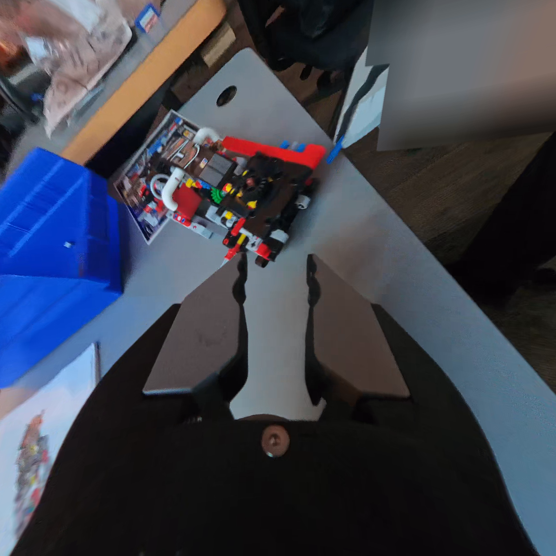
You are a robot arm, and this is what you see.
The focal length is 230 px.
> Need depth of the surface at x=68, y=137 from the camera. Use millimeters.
approximately 374 mm
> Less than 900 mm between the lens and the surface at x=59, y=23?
yes
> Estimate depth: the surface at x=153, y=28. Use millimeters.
approximately 345 mm
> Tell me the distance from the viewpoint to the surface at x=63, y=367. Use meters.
approximately 0.294 m
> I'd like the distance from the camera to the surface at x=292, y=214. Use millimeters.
approximately 181 mm
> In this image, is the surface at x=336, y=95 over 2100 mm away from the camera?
no
